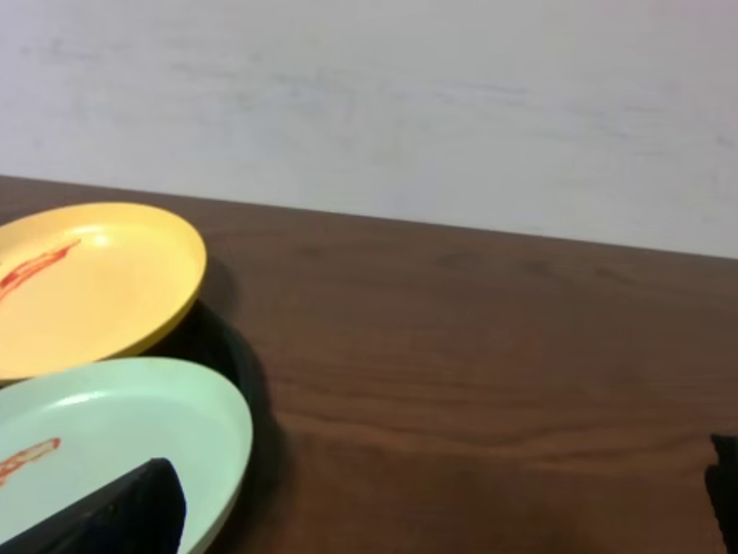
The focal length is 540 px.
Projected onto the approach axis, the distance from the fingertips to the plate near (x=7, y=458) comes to 14 centimeters.
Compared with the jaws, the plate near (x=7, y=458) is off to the left.
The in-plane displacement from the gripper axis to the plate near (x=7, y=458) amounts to 22 centimeters to the left and 12 centimeters down.
